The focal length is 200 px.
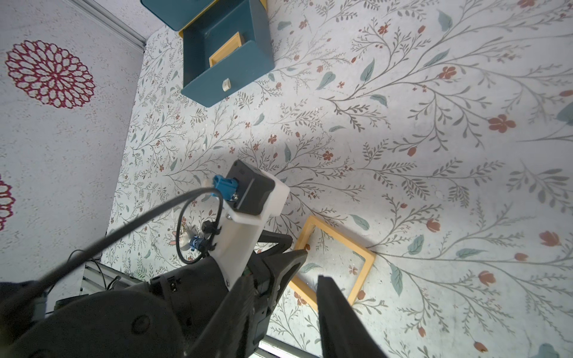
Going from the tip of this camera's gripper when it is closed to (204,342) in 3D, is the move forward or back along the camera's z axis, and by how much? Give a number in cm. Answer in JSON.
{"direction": "back", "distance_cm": 3.5}

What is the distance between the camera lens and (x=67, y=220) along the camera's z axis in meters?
0.590

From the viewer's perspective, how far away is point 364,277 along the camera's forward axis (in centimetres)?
22.5

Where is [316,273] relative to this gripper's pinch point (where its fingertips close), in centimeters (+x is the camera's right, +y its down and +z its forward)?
(4.3, 7.2, 17.2)

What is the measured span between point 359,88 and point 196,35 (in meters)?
0.410

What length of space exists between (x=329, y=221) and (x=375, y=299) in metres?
0.096

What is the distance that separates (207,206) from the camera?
0.396 meters

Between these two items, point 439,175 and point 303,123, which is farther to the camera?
point 303,123

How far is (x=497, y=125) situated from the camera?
0.206m

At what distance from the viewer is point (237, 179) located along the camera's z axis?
16.5 cm

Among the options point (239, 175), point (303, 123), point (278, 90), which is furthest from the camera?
point (278, 90)

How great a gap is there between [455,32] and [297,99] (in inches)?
8.30

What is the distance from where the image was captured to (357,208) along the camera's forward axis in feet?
0.845

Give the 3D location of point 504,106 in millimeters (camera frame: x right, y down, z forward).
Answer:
(228, -66, 206)

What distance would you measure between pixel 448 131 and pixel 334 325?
24.7 cm

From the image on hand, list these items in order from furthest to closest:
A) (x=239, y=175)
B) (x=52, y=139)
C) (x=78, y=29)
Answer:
(x=78, y=29) → (x=52, y=139) → (x=239, y=175)

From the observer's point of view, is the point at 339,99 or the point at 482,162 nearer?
the point at 482,162

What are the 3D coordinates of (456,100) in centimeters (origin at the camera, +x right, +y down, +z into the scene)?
(19.6, -8.0, 22.7)

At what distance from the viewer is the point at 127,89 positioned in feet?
2.406

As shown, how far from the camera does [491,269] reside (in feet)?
0.620

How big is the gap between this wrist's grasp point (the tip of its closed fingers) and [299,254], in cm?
13.8

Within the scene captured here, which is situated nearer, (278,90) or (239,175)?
(239,175)

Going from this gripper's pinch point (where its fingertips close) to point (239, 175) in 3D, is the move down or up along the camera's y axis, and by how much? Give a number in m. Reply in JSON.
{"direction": "up", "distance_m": 0.050}

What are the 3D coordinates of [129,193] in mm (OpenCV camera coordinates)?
(-437, 47, 565)

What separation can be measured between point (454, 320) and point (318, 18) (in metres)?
0.427

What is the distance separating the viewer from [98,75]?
2.184 feet

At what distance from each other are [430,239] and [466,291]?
50 millimetres
